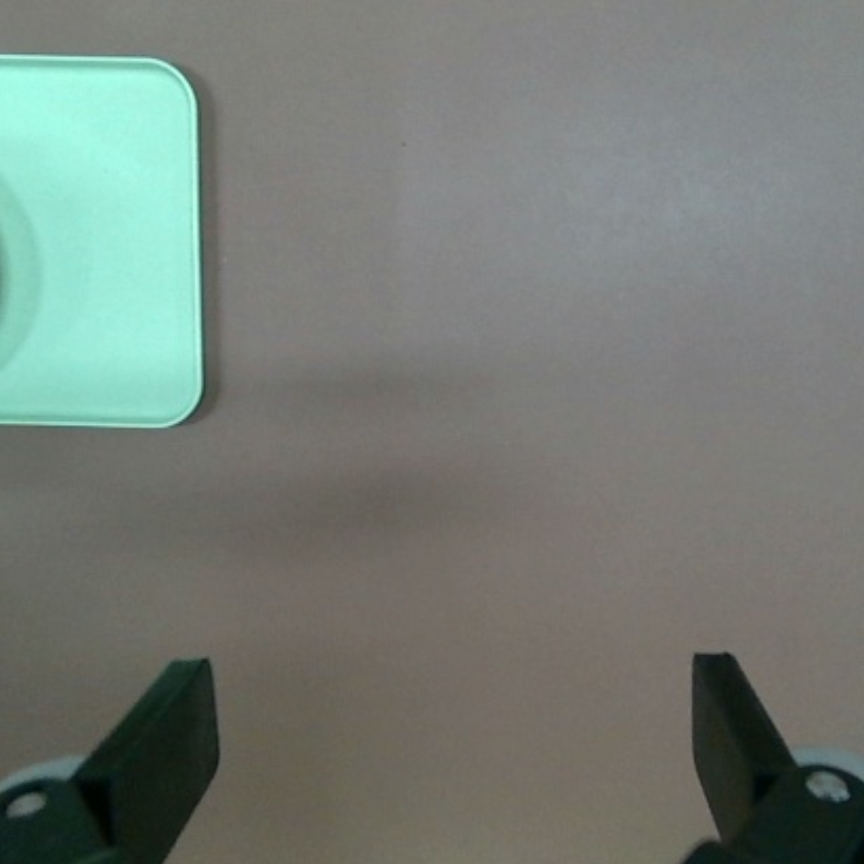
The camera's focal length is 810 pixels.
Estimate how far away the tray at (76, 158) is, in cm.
58.8
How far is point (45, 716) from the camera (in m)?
0.636
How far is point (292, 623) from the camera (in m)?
0.627
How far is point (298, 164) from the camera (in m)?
0.587
